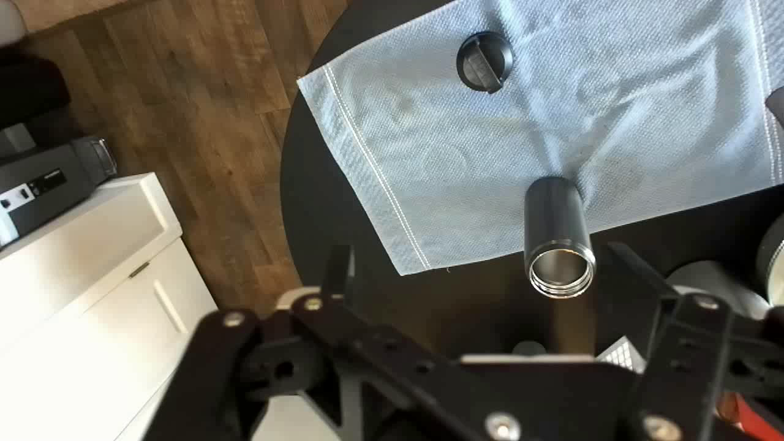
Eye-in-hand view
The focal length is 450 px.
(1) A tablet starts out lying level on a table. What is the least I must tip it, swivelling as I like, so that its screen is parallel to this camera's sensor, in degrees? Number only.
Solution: 33
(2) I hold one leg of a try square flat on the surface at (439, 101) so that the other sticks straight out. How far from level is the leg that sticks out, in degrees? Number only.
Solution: 89
